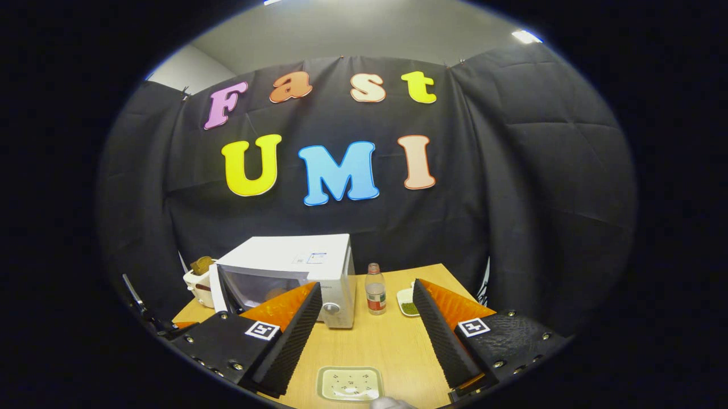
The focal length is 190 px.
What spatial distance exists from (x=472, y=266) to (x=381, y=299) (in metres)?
0.72

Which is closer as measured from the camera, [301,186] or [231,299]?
[231,299]

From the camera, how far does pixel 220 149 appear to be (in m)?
0.64

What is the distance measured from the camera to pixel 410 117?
76.4 cm

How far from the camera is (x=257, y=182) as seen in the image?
708 millimetres

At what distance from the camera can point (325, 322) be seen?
403 mm

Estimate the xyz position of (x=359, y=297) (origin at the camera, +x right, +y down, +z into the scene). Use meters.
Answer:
(-0.020, 0.360, 0.574)

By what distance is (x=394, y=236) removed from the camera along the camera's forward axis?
84.2 cm

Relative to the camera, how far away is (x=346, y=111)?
0.72 meters

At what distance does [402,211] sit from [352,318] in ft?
1.85

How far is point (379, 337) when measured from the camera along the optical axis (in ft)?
1.24

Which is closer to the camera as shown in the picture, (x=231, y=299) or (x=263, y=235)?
(x=231, y=299)

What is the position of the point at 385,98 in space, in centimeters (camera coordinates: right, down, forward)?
(10.4, -62.0, 73.6)

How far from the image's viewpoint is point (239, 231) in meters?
0.73

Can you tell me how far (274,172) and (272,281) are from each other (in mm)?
528

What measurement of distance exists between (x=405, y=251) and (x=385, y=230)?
0.550 ft

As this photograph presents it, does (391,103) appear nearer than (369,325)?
No

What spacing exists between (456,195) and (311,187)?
69.2 centimetres

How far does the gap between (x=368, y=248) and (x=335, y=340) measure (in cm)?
51.7

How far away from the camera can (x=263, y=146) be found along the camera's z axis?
0.69m

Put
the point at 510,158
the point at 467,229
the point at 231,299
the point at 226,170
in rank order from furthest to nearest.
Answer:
the point at 467,229, the point at 226,170, the point at 510,158, the point at 231,299

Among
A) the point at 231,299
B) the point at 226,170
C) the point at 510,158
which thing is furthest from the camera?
the point at 226,170

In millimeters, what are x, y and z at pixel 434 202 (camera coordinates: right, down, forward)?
(337, -36, 832)
